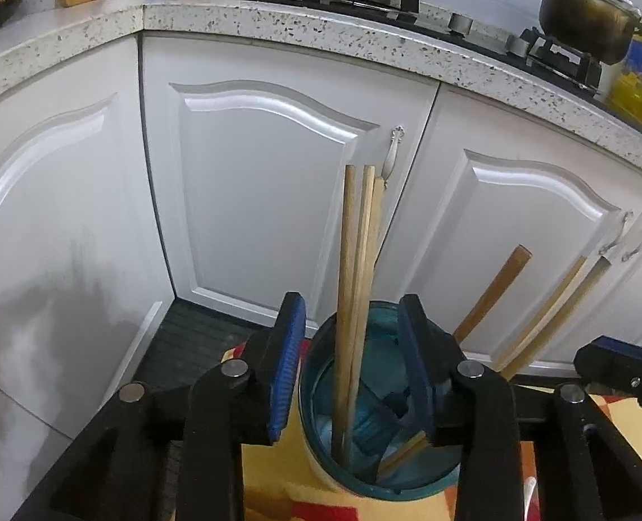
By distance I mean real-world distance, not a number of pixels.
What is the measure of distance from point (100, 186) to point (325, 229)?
38.2 cm

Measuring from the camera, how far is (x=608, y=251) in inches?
19.04

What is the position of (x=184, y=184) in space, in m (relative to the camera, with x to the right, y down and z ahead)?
(-0.251, -0.132, 0.585)

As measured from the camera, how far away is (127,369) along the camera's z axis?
65.3 centimetres

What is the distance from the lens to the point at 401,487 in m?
0.160

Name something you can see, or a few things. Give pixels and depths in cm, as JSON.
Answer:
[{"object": "speckled counter", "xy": [298, 24], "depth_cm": 33.9}, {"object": "teal-lined utensil holder", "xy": [324, 417], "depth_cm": 21.2}]

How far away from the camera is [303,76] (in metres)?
0.406

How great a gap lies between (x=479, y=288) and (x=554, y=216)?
0.205m

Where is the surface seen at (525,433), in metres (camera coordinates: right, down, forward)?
(0.046, 0.042, 0.063)

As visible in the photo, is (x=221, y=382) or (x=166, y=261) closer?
(x=221, y=382)

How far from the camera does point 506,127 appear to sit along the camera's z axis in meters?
0.392

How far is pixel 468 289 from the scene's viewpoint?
0.624 m

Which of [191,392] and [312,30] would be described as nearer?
[191,392]

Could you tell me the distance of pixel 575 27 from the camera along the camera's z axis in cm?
41.0

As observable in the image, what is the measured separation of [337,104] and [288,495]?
0.447m

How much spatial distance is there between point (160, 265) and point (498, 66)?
0.749m

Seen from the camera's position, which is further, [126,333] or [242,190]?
[126,333]

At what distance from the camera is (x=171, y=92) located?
0.458m
